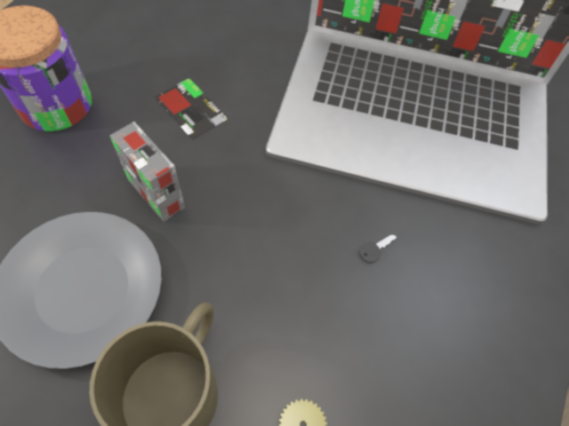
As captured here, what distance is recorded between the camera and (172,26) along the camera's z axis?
68.6cm

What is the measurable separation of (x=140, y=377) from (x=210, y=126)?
1.004 ft

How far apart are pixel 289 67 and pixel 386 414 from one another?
450mm

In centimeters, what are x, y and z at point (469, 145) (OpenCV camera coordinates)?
(23.0, -8.4, 59.7)

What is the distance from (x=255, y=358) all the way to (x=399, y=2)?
1.548 feet

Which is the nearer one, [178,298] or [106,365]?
[106,365]

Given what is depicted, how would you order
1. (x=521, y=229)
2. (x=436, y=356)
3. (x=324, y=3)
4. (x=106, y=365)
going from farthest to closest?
(x=324, y=3) → (x=521, y=229) → (x=436, y=356) → (x=106, y=365)

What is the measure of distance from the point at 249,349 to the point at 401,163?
280 millimetres

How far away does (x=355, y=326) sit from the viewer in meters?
0.490

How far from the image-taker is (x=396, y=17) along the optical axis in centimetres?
63.4

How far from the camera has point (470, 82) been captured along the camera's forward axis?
2.123 ft

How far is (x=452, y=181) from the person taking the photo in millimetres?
569

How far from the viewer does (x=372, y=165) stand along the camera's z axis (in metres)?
0.573

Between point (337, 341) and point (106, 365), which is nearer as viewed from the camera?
point (106, 365)

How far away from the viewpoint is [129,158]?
1.555ft

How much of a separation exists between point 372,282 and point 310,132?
7.86 inches

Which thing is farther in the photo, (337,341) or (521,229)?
(521,229)

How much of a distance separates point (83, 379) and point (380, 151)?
405 mm

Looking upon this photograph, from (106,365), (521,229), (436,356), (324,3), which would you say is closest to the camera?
(106,365)

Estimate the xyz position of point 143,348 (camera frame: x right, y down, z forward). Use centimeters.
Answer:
(-12.5, 12.0, 42.7)

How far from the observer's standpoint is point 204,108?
0.615 m

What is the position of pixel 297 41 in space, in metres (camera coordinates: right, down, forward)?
(0.018, -0.245, 0.686)

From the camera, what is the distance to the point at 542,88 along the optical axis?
0.651m
